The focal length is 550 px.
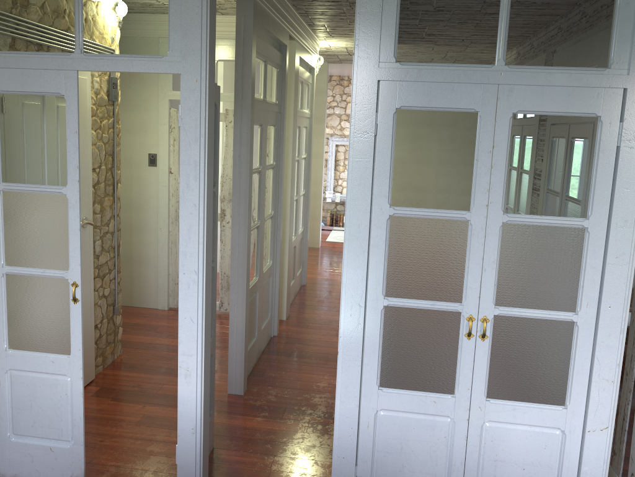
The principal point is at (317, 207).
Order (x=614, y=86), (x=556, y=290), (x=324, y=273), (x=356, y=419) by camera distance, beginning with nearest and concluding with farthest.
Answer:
(x=614, y=86) → (x=556, y=290) → (x=356, y=419) → (x=324, y=273)

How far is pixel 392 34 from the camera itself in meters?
2.41

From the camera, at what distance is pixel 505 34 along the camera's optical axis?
7.70 feet

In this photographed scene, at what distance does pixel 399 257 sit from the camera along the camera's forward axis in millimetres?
2553

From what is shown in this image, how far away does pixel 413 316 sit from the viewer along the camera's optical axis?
2.58 meters

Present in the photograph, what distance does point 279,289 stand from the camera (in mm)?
5212

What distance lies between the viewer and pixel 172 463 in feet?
10.5

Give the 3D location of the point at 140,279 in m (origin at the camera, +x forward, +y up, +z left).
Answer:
(5.80, -0.76, 1.87)

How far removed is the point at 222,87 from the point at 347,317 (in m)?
5.05

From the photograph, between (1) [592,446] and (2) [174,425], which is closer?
(1) [592,446]

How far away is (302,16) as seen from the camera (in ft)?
16.9

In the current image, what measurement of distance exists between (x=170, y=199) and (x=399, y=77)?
3776 millimetres

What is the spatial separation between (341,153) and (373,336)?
8488mm

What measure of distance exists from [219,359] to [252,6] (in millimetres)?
2818

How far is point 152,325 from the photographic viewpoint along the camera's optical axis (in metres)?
5.34

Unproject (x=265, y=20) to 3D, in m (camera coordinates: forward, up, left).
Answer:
(3.98, 1.36, 0.38)

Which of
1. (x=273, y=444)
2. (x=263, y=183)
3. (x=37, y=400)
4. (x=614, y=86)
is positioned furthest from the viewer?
(x=263, y=183)

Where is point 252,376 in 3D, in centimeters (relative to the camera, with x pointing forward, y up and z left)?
(435, -133, 52)

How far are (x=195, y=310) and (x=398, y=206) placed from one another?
1.11 m

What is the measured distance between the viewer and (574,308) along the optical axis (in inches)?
97.6

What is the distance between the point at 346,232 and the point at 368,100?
61cm

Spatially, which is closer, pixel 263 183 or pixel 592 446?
pixel 592 446
